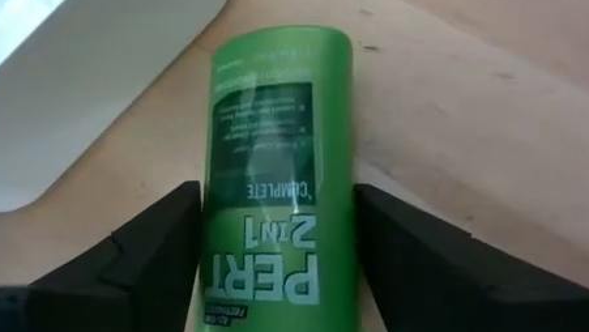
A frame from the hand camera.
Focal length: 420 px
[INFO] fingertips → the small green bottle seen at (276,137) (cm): 2.2
